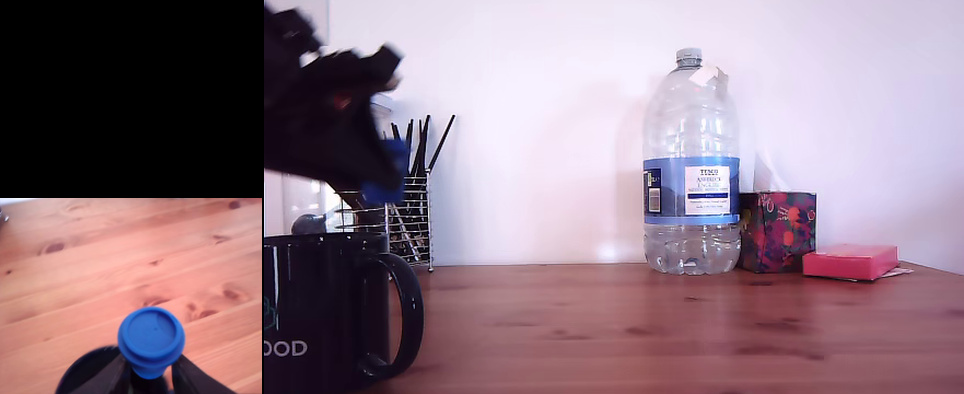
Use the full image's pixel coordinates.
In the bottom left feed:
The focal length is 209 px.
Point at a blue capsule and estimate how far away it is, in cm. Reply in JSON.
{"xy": [152, 339], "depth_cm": 10.8}
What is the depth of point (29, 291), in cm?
34.0
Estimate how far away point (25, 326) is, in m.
0.30
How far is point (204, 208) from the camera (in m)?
0.49
